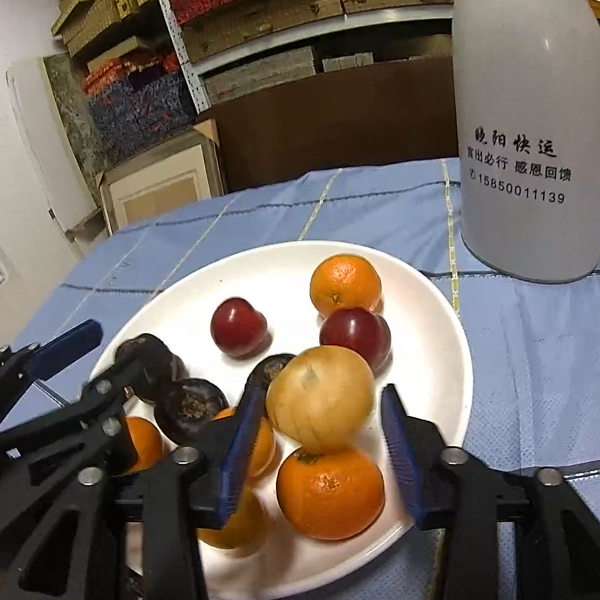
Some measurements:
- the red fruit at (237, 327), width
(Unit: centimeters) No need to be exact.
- 4 centimeters
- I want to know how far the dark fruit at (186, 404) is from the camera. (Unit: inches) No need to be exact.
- 7 inches
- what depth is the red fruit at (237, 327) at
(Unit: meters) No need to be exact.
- 0.21 meters
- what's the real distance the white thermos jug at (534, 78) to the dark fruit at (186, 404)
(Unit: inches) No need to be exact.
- 11 inches
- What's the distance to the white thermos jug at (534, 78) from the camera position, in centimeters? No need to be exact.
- 13 centimeters
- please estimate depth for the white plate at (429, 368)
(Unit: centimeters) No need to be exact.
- 17 centimeters
